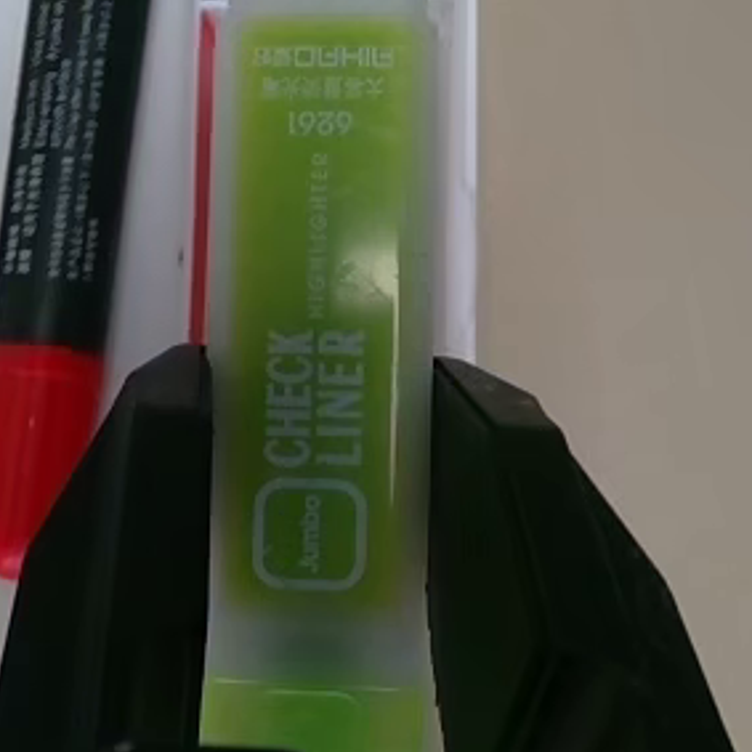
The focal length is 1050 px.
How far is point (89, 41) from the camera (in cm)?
14.7
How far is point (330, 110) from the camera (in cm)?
11.4
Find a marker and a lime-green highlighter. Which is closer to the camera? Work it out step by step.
Marker: pixel (78, 78), depth ~ 14.6 cm
Lime-green highlighter: pixel (328, 59), depth ~ 11.5 cm
Comparison: 11.5 < 14.6
Closer: lime-green highlighter
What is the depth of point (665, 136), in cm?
15.0
